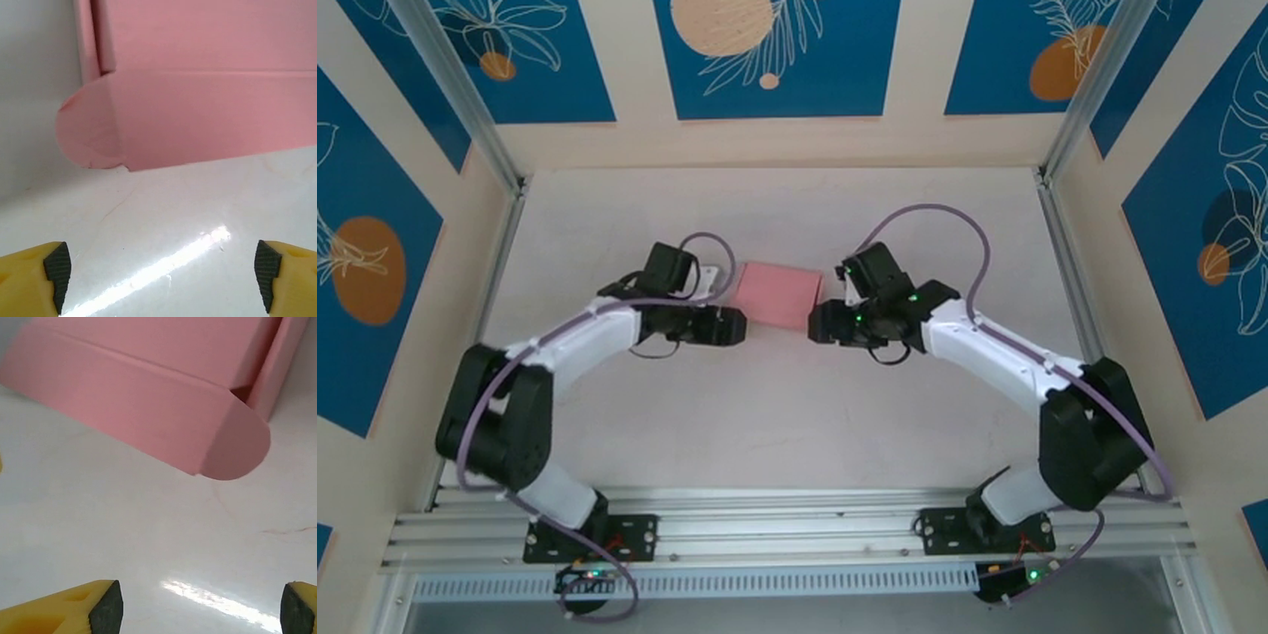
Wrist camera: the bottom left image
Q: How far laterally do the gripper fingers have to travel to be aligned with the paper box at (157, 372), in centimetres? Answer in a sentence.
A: Laterally, the paper box at (157, 372) lies away from the gripper tips by 2.1 cm to the left.
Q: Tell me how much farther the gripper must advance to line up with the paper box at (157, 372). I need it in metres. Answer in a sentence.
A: Only counting the approach direction, the paper box at (157, 372) is forward of the fingertip plane by 0.090 m.
